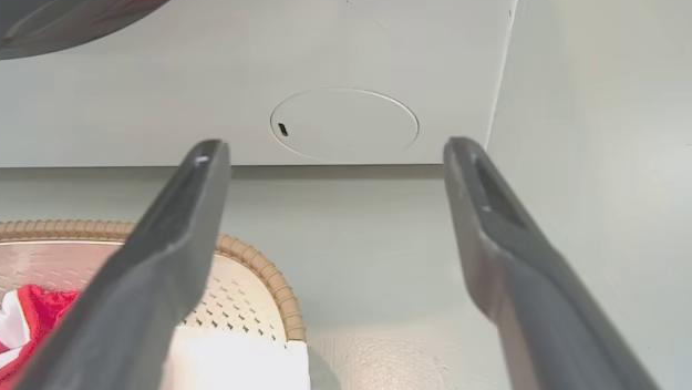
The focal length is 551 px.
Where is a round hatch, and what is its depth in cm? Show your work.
Pixel: (343, 123)
Edges: (270, 125), (419, 125)
Apparent size = 419 - 270 = 149 px
True size: about 11.8 cm
Distance = focal length * true size / apparent size = 551 * 11.8 / 149 = 43.6 cm
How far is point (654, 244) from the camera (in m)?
0.448
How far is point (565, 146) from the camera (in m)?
0.511
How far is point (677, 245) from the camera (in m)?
0.446
